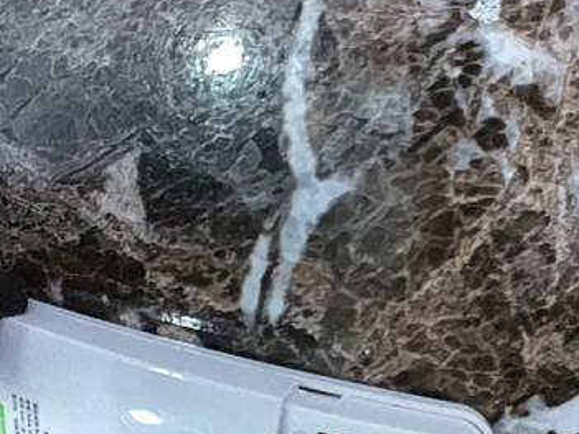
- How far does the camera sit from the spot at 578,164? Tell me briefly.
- Somewhere near 8.6 centimeters.
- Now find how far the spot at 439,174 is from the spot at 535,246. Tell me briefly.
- Close to 2.1 centimeters.
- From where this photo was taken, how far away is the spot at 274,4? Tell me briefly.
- Roughly 10.2 centimeters.
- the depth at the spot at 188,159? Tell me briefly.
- 10.9 centimeters.
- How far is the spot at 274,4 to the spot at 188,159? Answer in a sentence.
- That's roughly 3.4 centimeters.
